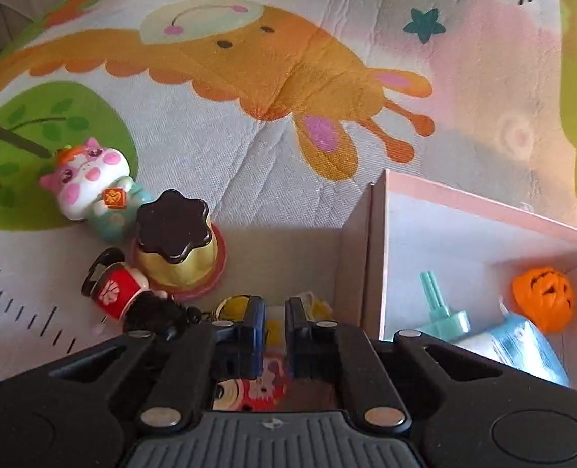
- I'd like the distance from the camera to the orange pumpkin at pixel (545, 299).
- 21.7 centimeters
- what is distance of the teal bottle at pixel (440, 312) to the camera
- 20.5 centimeters
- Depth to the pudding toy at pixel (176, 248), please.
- 17.4 centimeters
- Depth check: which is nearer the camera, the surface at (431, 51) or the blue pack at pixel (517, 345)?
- the blue pack at pixel (517, 345)
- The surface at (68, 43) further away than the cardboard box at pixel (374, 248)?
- yes
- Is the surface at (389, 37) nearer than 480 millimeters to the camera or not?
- yes
